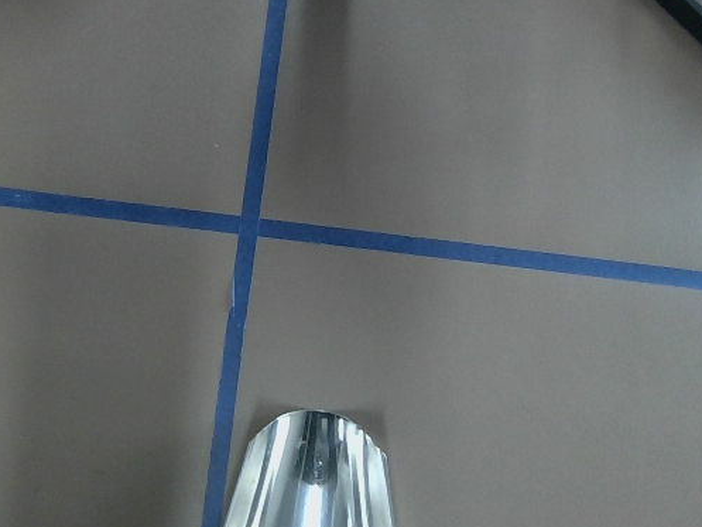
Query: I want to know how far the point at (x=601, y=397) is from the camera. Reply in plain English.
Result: The estimated depth of the point at (x=601, y=397) from the camera is 37.2 centimeters.
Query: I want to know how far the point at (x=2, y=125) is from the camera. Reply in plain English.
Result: The estimated depth of the point at (x=2, y=125) from the camera is 34.2 centimeters.
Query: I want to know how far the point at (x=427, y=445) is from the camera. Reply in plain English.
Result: The estimated depth of the point at (x=427, y=445) from the camera is 36.3 centimeters.
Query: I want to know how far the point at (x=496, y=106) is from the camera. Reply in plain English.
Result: The estimated depth of the point at (x=496, y=106) from the camera is 36.7 centimeters.
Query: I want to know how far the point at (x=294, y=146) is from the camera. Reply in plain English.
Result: The estimated depth of the point at (x=294, y=146) from the camera is 35.7 centimeters.
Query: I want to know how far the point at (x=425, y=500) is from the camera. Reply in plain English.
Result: The estimated depth of the point at (x=425, y=500) from the camera is 36.3 centimeters.
